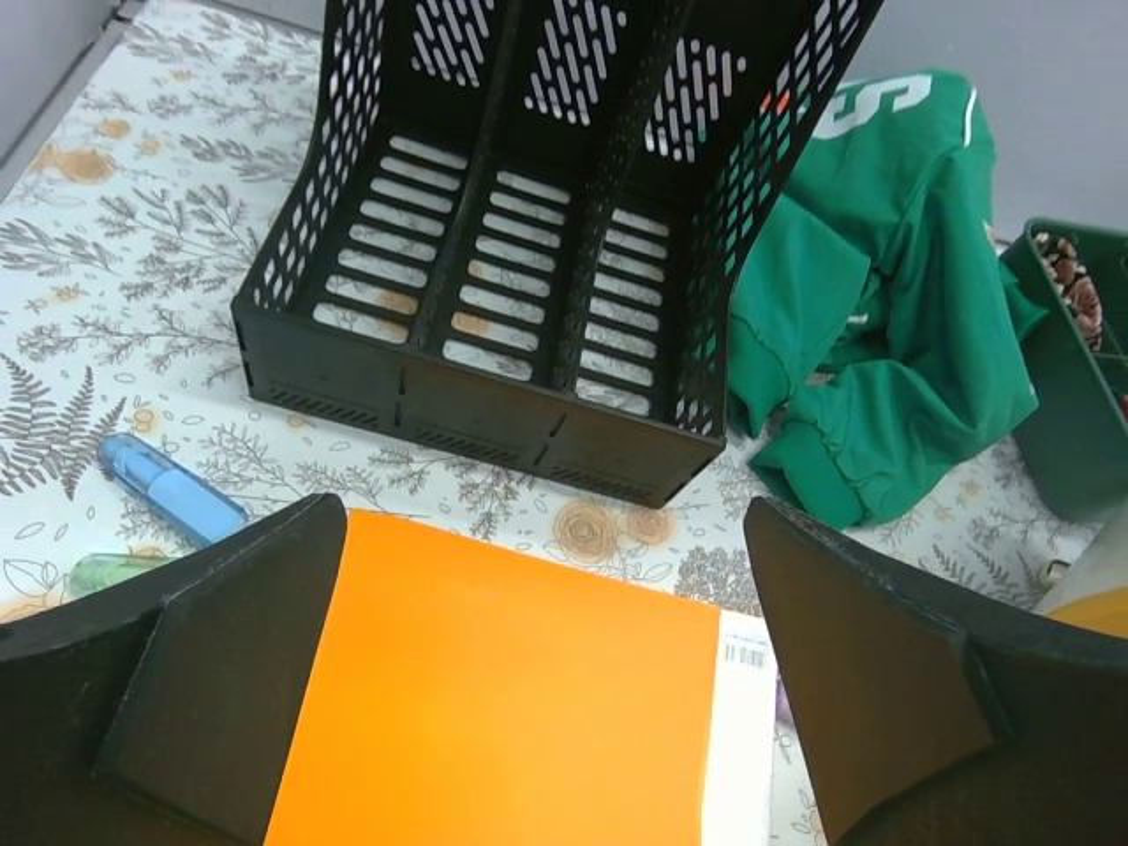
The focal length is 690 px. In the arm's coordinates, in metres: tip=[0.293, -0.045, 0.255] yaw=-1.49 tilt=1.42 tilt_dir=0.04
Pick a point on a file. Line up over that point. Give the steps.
File: pixel (510, 705)
Where the gripper would land: (415, 694)
Error right in the picture ≈ 0.047 m
Error up in the picture ≈ -0.003 m
Picture right, in the arm's axes = (cos(yaw), sin(yaw)) = (cos(-1.49), sin(-1.49)) = (0.081, -0.997)
Picture up, in the arm's axes = (-sin(yaw), cos(yaw)) = (0.997, 0.081)
Move = error right * picture right + error up * picture up = 0.047 * (0.081, -0.997) + (-0.003) * (0.997, 0.081) = (0.001, -0.047) m
New position = tip + move = (0.293, -0.045) + (0.001, -0.047) = (0.294, -0.092) m
Length of the move = sqrt(0.001^2 + (-0.047)^2) = 0.047 m
Already lined up (within 0.02 m)? 0.047 >= 0.02, so no
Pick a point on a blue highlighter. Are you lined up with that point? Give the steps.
Blue highlighter: pixel (168, 492)
Where the gripper would land: (415, 694)
Error right in the picture ≈ -0.133 m
Error up in the picture ≈ 0.086 m
Picture right, in the arm's axes = (cos(yaw), sin(yaw)) = (cos(-1.49), sin(-1.49)) = (0.081, -0.997)
Picture up, in the arm's axes = (-sin(yaw), cos(yaw)) = (0.997, 0.081)
Move = error right * picture right + error up * picture up = -0.133 * (0.081, -0.997) + 0.086 * (0.997, 0.081) = (0.075, 0.140) m
New position = tip + move = (0.293, -0.045) + (0.075, 0.140) = (0.368, 0.095) m
Length of the move = sqrt(0.075^2 + 0.140^2) = 0.159 m
Lined up (within 0.02 m)? 0.159 >= 0.02, so no
